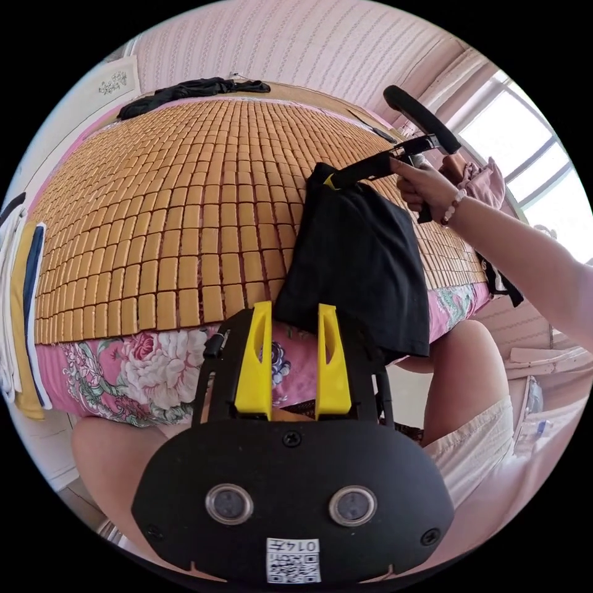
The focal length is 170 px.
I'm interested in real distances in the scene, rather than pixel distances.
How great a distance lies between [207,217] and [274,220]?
0.343 feet

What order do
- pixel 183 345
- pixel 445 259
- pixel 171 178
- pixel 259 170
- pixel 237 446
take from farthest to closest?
1. pixel 445 259
2. pixel 259 170
3. pixel 171 178
4. pixel 183 345
5. pixel 237 446

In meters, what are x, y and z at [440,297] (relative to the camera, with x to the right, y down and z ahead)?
(0.349, -0.013, 0.345)

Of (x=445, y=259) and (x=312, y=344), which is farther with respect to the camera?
(x=445, y=259)

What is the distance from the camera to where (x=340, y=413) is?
0.199 ft

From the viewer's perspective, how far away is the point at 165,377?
0.155 m

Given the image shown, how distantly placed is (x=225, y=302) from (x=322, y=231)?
0.558ft

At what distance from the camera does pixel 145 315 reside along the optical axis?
160mm

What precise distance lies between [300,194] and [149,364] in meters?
0.356

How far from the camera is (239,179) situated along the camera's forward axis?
0.849ft

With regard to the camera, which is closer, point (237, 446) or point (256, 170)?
point (237, 446)

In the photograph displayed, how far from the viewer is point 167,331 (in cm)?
16.6

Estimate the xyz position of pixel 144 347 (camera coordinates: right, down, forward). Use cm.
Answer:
(-18.1, 5.3, 15.2)

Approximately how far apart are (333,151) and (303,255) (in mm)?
452

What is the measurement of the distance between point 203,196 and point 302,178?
202 mm

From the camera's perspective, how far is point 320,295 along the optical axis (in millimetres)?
221

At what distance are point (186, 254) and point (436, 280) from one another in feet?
1.697

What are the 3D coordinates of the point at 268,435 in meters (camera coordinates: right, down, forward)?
(-0.010, 0.043, 0.046)

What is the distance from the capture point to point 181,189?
21.7cm

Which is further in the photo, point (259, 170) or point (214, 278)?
point (259, 170)

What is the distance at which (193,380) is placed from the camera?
16.7 centimetres

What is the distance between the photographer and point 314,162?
0.358 metres

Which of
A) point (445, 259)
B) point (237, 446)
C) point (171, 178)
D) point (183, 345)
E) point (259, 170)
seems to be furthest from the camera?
point (445, 259)
